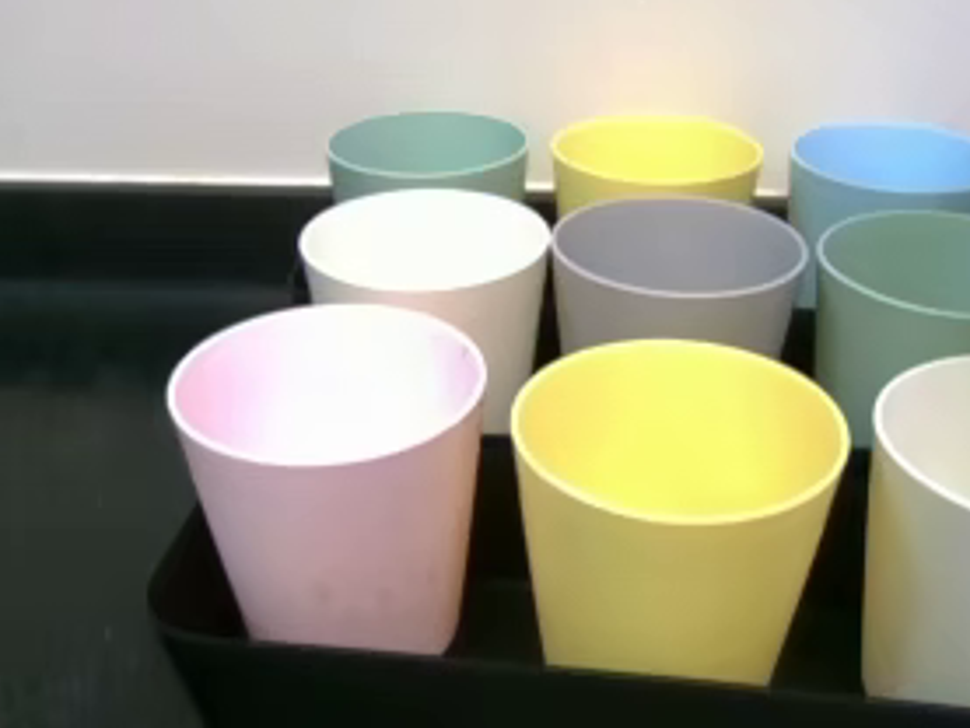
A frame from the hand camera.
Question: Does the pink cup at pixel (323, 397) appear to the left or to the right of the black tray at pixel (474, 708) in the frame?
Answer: left

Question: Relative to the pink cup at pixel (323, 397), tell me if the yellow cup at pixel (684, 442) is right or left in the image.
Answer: right

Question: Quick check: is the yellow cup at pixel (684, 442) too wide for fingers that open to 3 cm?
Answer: yes

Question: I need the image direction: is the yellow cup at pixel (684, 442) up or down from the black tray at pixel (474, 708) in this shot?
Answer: up

